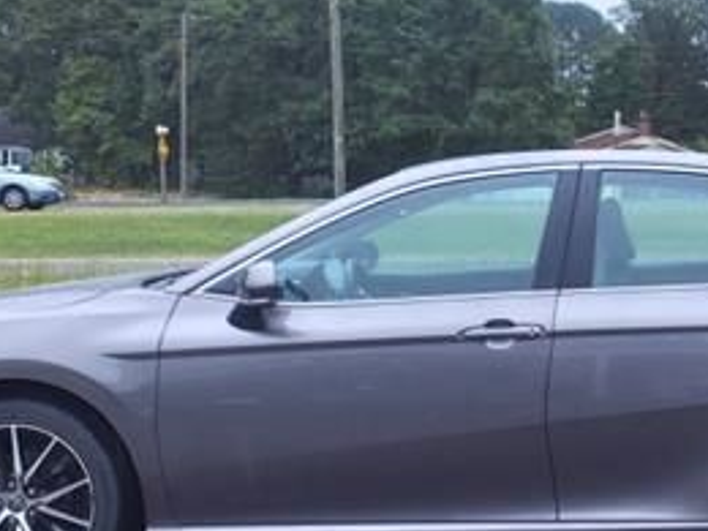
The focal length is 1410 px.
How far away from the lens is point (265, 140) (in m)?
66.4

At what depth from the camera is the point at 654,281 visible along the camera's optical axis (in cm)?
456

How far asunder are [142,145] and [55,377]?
67752 mm

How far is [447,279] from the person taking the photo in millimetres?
4675

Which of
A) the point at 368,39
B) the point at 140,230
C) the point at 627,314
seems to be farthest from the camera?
the point at 368,39

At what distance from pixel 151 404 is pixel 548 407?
128 cm

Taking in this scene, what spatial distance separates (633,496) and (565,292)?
68 cm

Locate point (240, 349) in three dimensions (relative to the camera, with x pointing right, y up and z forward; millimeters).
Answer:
(-359, -269, 4650)

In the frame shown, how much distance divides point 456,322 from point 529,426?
402 mm

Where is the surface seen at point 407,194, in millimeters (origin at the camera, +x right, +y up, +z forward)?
(182, 241, 4816)

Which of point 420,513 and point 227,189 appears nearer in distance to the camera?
point 420,513

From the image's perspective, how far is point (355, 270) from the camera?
15.6ft

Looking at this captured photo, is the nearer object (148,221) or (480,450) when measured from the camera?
(480,450)

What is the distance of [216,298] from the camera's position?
4.79m

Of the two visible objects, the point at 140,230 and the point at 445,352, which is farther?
the point at 140,230

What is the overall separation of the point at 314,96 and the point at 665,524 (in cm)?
6194

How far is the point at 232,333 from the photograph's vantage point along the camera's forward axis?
4678 mm

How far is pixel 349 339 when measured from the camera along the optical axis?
4.58m

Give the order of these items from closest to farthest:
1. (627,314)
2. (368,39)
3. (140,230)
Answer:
(627,314) → (140,230) → (368,39)

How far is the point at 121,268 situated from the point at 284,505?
11.0 metres

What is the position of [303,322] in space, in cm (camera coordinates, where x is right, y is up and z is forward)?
(-16, -18, 465)

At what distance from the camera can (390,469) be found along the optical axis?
4.58m

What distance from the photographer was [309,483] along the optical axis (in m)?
4.63
